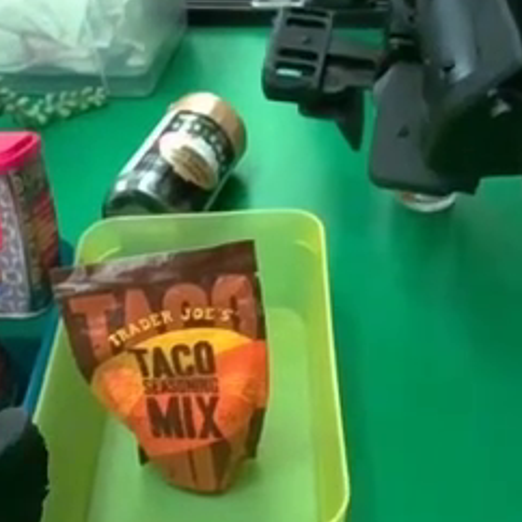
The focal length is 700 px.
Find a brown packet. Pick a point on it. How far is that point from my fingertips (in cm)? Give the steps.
Where the fingertips would meet: at (302, 446), depth ~ 11.0 cm
Brown packet: at (160, 309), depth ~ 27.1 cm
Ahead = object depth - fingertip depth = 27.1 - 11.0 = 16.1 cm
Right of the fingertips ~ -4.0 cm
Down from the fingertips ~ -2.5 cm
Distance = sqrt(ahead**2 + right**2 + down**2) = sqrt(16.1**2 + (-4.0)**2 + (-2.5)**2) = 16.8 cm
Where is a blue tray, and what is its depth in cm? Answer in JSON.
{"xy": [26, 335], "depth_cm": 34.7}
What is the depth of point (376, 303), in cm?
41.3
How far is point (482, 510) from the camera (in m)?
0.32
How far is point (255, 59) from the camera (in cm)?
63.5
